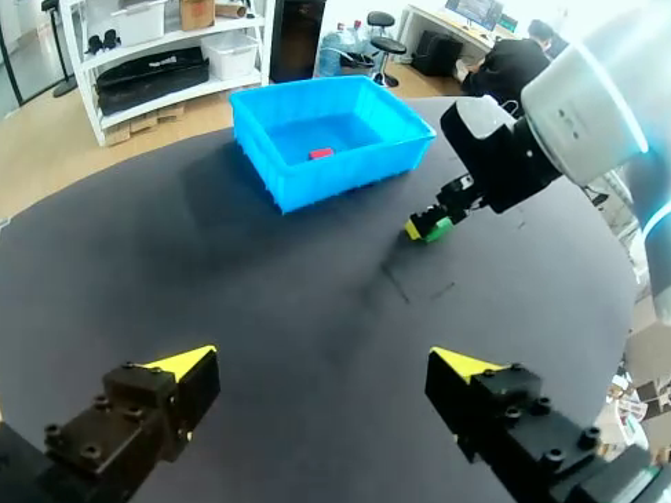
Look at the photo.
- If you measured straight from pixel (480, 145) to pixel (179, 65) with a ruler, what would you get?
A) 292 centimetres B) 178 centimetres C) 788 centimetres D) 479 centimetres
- B)
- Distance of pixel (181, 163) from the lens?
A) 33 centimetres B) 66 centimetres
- A)
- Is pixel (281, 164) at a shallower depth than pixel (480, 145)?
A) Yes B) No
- B)
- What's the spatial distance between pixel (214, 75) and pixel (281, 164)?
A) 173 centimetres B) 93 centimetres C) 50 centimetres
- A)
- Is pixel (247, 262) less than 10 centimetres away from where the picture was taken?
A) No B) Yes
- A)
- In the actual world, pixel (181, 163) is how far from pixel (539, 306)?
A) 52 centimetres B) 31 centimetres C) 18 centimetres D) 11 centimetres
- A)
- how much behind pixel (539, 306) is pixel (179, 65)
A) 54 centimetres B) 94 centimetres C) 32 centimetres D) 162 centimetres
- B)
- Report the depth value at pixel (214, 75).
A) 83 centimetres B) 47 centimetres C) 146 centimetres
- C)
